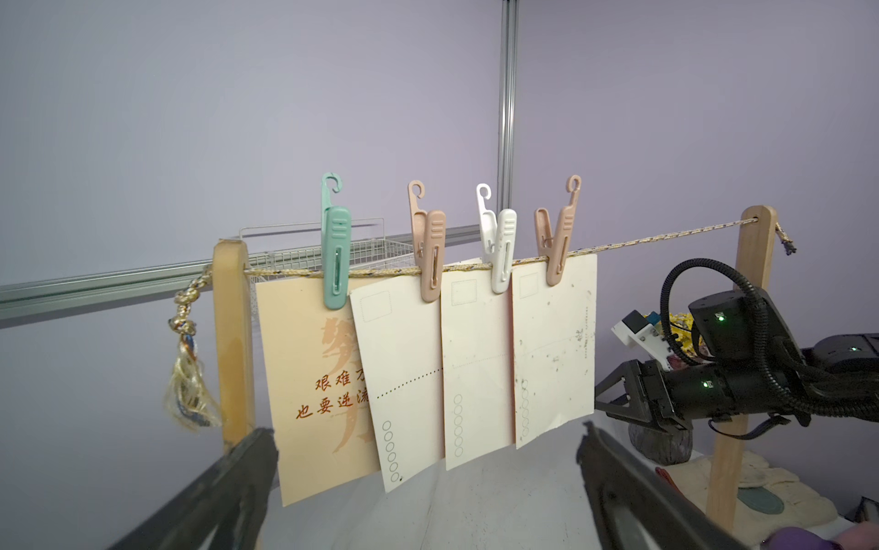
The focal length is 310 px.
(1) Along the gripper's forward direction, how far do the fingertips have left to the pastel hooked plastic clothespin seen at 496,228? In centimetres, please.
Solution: 15.7 cm forward.
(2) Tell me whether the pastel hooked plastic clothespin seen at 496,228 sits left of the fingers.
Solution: No.
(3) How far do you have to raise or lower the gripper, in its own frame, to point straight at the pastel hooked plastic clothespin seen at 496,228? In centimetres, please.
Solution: It's 1.0 cm up.
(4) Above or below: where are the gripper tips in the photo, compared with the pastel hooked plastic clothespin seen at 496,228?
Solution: The gripper tips appear below the pastel hooked plastic clothespin seen at 496,228 in the photo.
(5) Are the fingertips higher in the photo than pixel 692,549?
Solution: Yes.
